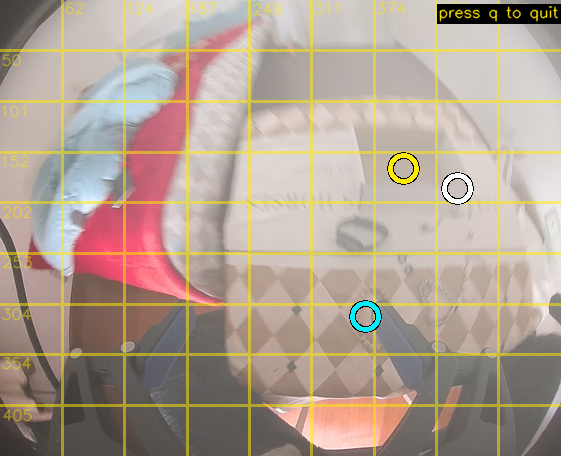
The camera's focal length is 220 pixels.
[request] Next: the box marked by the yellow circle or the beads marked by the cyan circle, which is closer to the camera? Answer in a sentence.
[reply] In the depth comparison of the box marked by the yellow circle and the beads marked by the cyan circle, the closer one is the beads.
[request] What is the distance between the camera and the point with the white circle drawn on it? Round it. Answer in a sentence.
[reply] In this image, the depth of the point with the white circle drawn on it is roughly 0.22 m.
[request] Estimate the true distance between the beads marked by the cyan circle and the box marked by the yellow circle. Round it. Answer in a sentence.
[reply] Between the beads marked by the cyan circle and the box marked by the yellow circle, the distance is 0.26 m.
